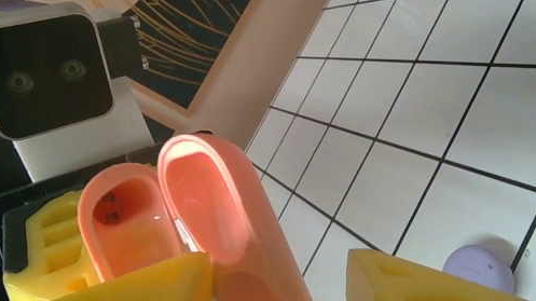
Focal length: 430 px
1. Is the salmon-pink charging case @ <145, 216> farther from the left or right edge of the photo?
right
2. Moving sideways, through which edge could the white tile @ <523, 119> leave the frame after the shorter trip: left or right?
right
